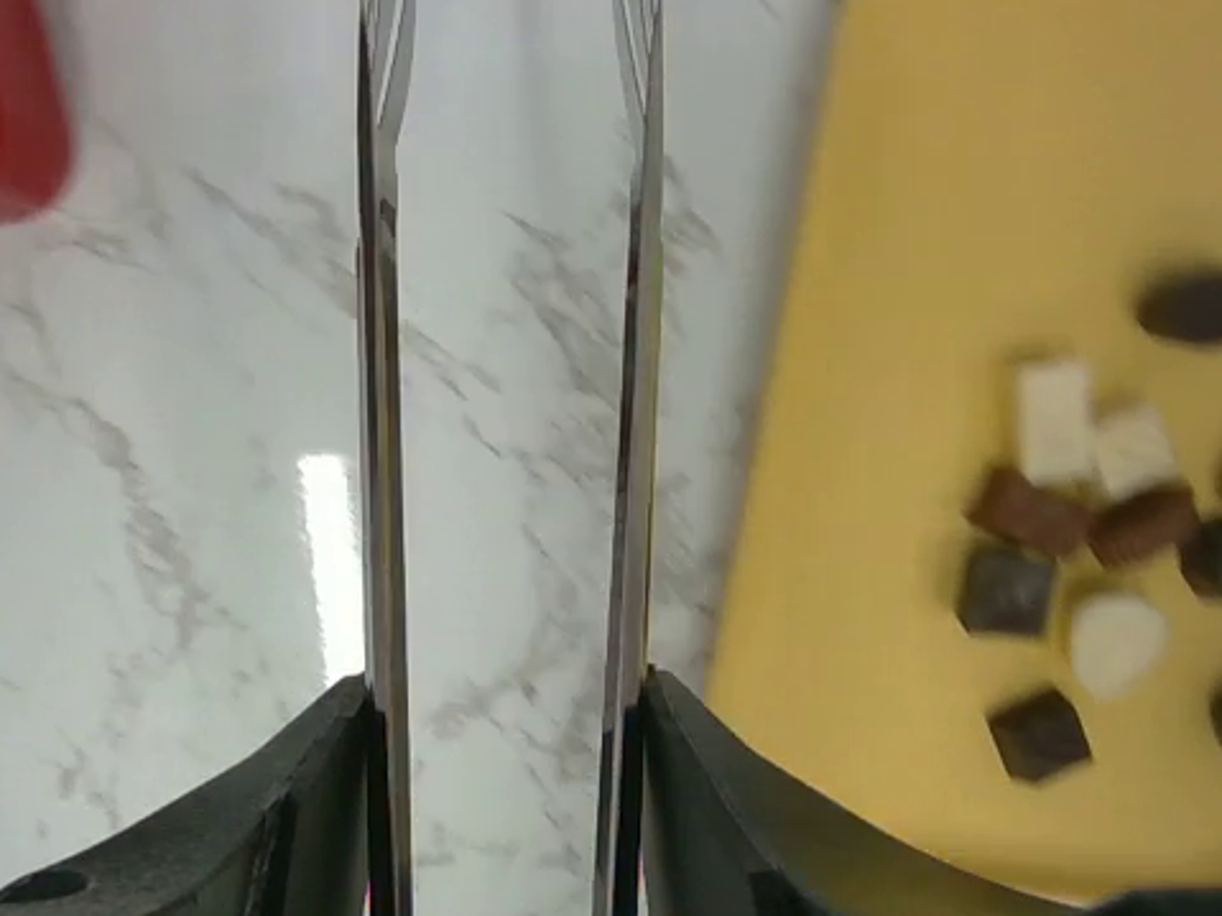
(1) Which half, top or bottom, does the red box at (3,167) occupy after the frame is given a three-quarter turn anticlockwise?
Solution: Top
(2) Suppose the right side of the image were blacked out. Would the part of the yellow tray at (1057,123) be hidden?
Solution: Yes
